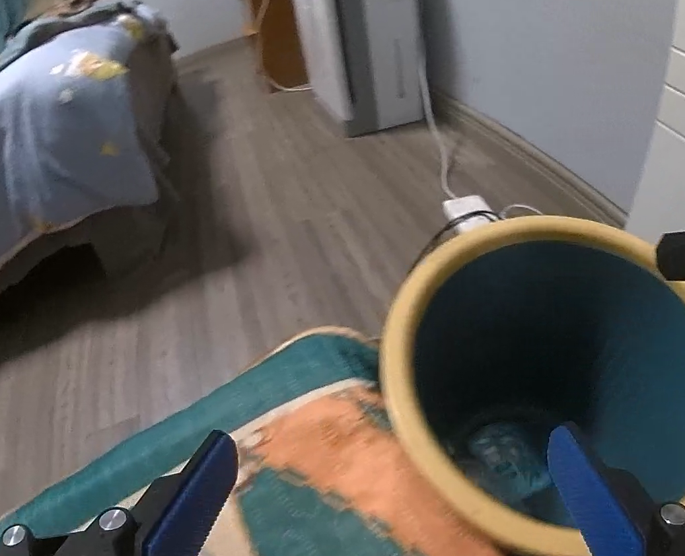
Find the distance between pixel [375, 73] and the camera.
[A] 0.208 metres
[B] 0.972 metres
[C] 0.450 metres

B

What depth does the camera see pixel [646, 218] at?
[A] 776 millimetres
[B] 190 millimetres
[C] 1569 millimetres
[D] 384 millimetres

D

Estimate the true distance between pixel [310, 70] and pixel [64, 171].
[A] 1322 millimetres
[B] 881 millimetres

B

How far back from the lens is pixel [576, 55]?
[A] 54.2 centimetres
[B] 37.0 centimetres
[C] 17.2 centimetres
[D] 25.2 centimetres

A

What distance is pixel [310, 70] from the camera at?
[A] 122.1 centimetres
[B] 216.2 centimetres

A

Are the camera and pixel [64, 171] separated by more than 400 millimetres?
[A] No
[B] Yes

B

